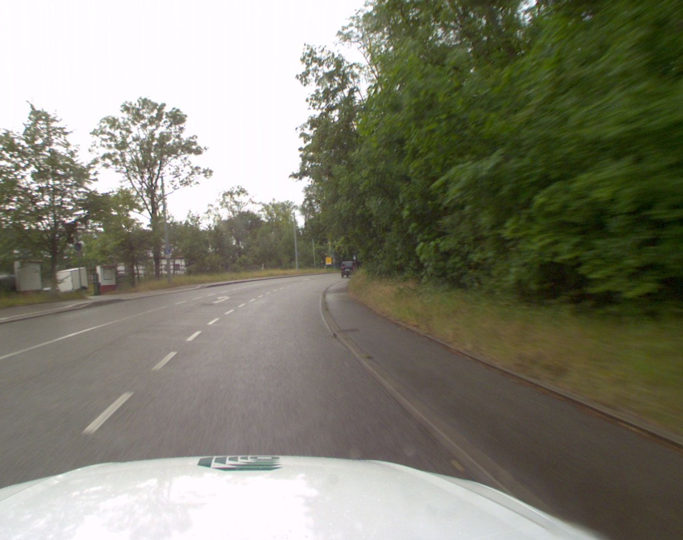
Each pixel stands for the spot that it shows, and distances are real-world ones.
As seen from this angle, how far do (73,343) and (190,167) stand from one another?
36.1 metres

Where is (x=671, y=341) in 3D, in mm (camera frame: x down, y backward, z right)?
(755, -6283, 3399)

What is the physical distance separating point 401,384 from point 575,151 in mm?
4142

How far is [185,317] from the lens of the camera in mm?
14327

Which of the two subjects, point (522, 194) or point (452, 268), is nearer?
point (522, 194)

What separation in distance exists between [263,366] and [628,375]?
4.40 m

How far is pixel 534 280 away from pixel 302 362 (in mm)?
4103

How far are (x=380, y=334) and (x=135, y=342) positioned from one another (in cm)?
489

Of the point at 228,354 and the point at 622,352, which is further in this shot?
the point at 228,354

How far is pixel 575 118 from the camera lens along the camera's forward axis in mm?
6910

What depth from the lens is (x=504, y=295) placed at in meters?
9.11

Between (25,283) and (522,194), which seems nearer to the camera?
(522,194)

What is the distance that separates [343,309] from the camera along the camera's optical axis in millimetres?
15776

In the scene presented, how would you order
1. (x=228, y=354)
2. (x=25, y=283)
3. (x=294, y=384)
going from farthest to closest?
(x=25, y=283)
(x=228, y=354)
(x=294, y=384)

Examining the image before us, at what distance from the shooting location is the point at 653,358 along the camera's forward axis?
5.55m

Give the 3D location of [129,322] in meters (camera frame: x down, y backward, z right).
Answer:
(1.43, -12.86, -5.86)

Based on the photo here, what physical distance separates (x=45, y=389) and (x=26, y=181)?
782 inches

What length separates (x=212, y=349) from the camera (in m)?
8.94

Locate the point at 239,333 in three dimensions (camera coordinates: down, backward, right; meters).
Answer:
(1.43, -11.18, -2.36)

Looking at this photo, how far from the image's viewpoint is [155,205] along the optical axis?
41274mm

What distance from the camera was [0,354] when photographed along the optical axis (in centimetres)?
775

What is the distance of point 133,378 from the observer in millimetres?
6419

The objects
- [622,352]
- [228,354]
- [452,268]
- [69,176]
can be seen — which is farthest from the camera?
[69,176]
